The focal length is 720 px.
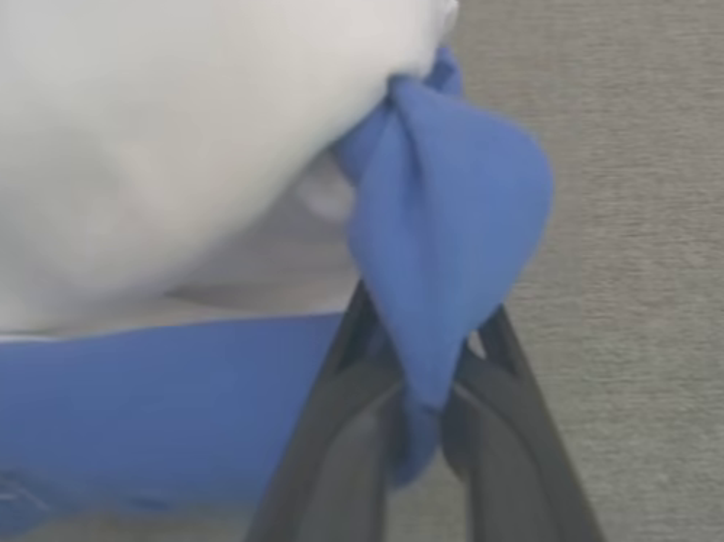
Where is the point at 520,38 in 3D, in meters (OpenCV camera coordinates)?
(0.055, -0.080, 0.237)

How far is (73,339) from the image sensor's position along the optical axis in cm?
11.4

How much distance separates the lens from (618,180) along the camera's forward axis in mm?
211

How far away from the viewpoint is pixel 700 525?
173 mm

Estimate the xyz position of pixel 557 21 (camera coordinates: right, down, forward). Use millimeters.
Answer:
(69, -87, 240)

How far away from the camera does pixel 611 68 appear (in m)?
0.229

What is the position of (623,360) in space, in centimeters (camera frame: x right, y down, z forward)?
(6.9, 2.3, 18.9)

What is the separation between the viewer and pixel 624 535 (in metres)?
0.172

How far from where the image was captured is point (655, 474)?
0.583ft

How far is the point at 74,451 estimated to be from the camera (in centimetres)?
11.6

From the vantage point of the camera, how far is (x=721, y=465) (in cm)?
17.9

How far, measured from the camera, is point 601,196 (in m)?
0.208
